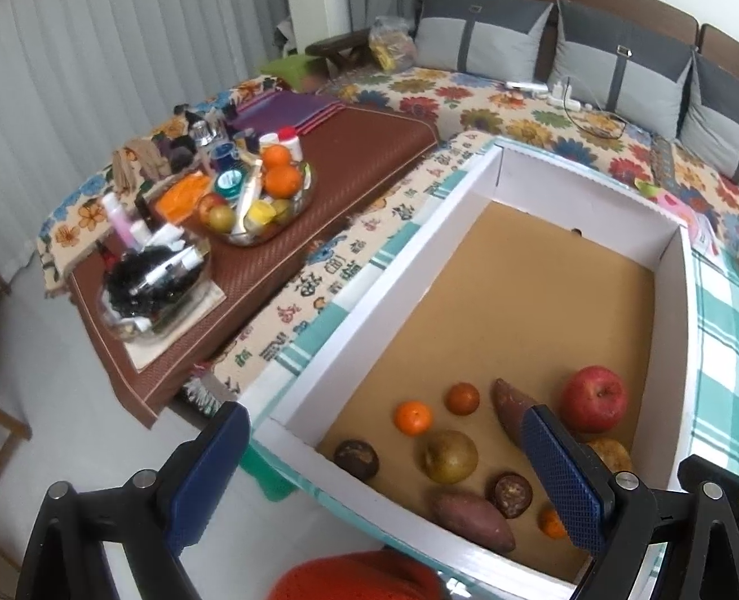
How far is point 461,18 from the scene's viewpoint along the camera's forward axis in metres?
1.035

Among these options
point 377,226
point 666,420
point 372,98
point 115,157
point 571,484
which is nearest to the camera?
point 571,484

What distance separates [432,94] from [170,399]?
114.9 cm

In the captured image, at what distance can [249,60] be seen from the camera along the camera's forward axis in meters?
2.284

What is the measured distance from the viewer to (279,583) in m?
0.202

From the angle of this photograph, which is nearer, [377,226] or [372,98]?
[377,226]

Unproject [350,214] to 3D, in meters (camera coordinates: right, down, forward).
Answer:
(-0.038, -0.172, 0.684)

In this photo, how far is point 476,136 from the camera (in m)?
0.653

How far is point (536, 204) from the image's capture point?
18.16 inches

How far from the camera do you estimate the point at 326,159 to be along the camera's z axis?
0.775 metres

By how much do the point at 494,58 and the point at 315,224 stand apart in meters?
1.078

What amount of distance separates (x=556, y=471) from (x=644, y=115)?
142.0 centimetres

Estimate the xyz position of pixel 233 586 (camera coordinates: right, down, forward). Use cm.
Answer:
(-43.6, 88.6, 74.5)

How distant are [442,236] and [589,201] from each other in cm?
24.2

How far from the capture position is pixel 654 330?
1.078ft

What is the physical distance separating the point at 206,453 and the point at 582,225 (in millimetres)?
523

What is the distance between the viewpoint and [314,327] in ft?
1.242

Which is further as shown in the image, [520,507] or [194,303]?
[194,303]

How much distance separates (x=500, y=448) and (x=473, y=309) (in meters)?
0.160

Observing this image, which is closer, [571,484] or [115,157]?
[571,484]

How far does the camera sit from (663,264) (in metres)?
0.359

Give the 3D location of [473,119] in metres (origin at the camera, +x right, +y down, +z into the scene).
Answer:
(0.304, -0.540, 0.902)

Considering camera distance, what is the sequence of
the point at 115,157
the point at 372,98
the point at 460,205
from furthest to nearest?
the point at 372,98, the point at 115,157, the point at 460,205
